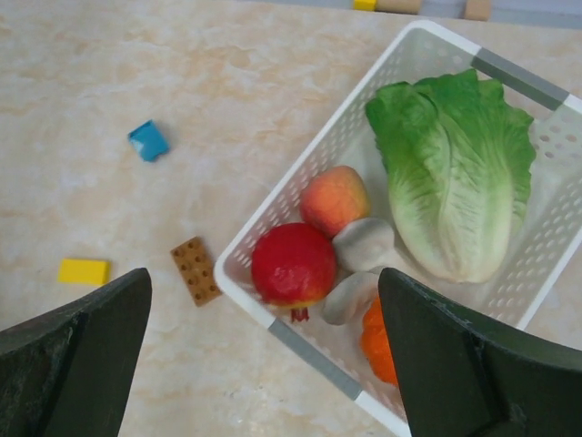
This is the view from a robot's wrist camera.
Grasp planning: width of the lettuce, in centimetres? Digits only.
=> 12.2
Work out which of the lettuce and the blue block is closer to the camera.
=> lettuce
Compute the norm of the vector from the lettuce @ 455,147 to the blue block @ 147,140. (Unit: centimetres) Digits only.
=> 29.7
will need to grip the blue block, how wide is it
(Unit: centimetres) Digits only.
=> 3.3
